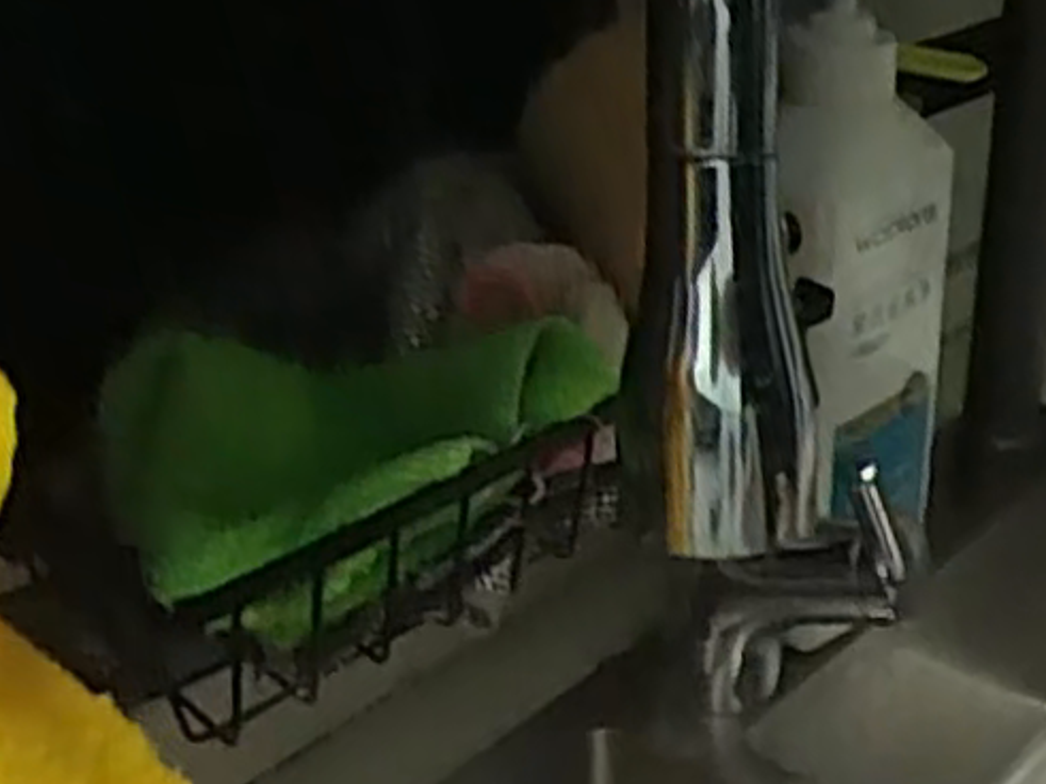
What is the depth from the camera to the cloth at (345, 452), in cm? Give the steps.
Opposite edges: (123, 538), (574, 323)
Real span across the view ≈ 13.0 cm
Span in pixels = √((574 − 123)² + (538 − 323)²) = 500 px
Focal length ≈ 1490 px
Depth = focal length × real span / span in pixels = 1490 × 13.0 / 500 = 38.7 cm
